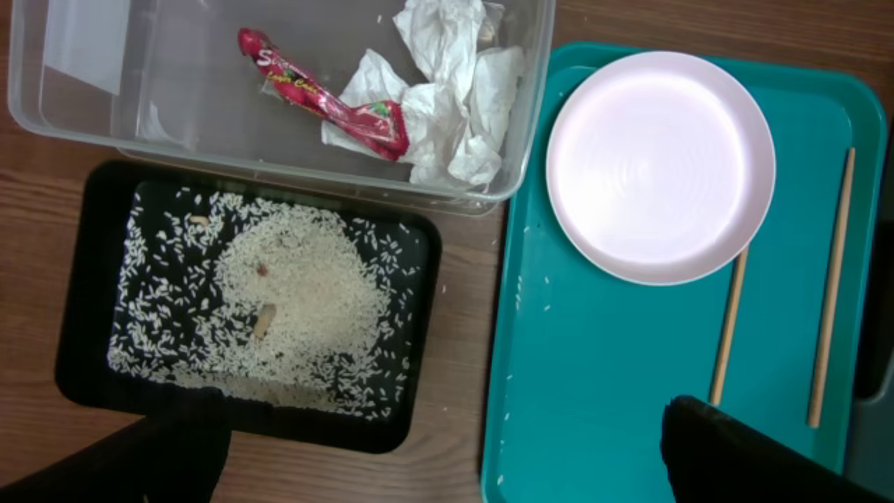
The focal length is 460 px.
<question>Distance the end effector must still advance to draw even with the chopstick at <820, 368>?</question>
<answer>around 234 mm</answer>
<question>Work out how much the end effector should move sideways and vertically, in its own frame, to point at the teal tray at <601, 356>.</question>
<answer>right by 130 mm, down by 177 mm</answer>
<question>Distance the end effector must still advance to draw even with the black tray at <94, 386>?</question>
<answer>around 213 mm</answer>
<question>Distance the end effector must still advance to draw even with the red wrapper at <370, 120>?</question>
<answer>around 280 mm</answer>
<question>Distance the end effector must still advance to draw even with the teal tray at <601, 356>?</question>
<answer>around 237 mm</answer>
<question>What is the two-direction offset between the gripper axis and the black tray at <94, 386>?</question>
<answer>left by 292 mm, down by 190 mm</answer>
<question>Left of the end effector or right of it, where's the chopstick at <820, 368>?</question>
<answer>right</answer>
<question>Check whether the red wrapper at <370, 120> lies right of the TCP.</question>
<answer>nope</answer>
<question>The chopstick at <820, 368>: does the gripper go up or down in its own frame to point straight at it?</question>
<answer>down</answer>
